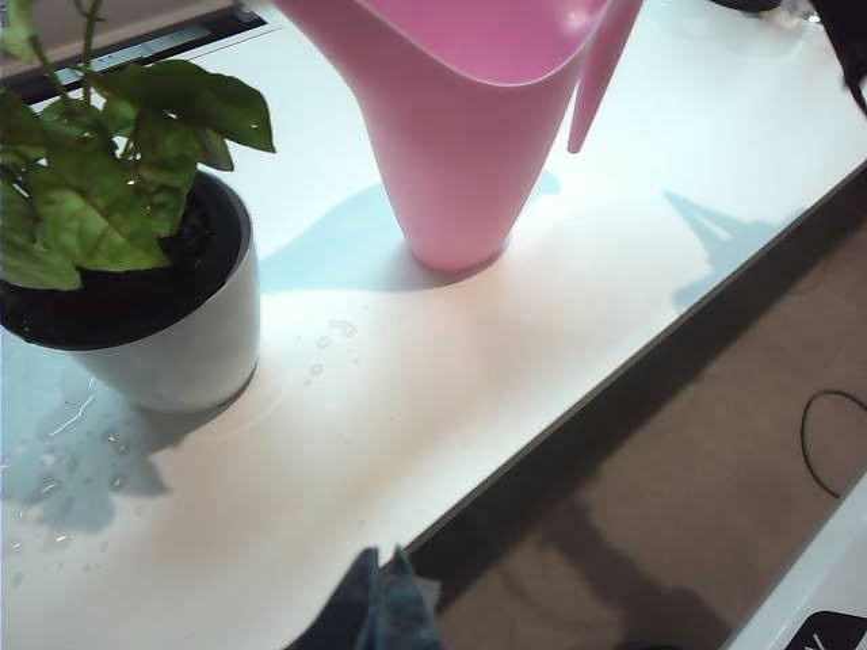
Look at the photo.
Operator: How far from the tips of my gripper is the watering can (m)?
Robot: Roughly 0.28 m
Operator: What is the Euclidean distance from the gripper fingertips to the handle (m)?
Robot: Roughly 0.40 m
